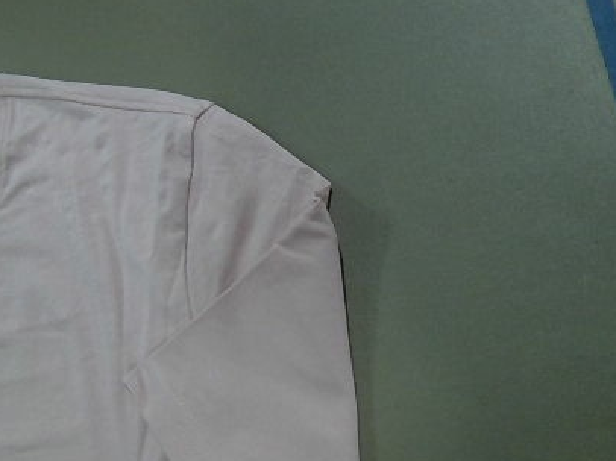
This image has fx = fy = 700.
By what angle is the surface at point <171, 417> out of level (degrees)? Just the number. 6
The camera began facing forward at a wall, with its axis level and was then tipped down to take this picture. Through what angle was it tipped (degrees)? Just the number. 67
